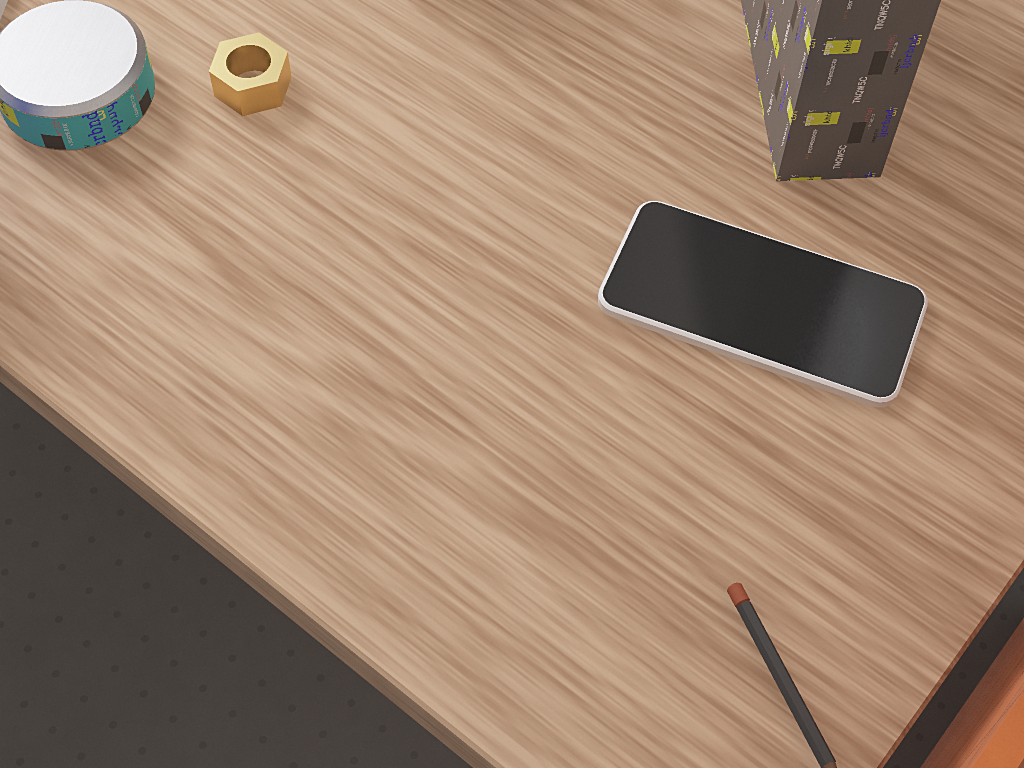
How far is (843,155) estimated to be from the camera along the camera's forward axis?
2.669 ft

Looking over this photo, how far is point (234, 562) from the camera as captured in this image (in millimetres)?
720

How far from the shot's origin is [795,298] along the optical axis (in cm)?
77.9

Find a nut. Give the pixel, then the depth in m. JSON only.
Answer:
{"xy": [246, 60], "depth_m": 0.858}

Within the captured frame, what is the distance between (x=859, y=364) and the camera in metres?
0.759

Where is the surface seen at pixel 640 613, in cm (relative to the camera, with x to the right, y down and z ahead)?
(5.8, 10.4, 69.6)

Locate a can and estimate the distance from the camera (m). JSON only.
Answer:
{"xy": [74, 75], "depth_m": 0.815}

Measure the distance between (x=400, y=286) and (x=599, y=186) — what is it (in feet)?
0.406

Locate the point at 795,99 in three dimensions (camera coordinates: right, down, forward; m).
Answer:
(0.143, -0.144, 0.777)

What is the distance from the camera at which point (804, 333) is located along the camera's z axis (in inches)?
30.23

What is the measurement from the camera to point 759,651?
0.683 m

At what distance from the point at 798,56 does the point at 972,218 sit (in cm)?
13.7

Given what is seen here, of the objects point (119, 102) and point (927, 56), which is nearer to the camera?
point (119, 102)

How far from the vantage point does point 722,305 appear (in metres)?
0.776

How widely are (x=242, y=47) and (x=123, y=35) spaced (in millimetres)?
64

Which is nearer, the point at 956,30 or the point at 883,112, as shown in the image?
the point at 883,112

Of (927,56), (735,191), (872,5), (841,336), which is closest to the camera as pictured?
(872,5)

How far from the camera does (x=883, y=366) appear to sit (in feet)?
2.488

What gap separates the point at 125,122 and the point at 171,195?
50mm
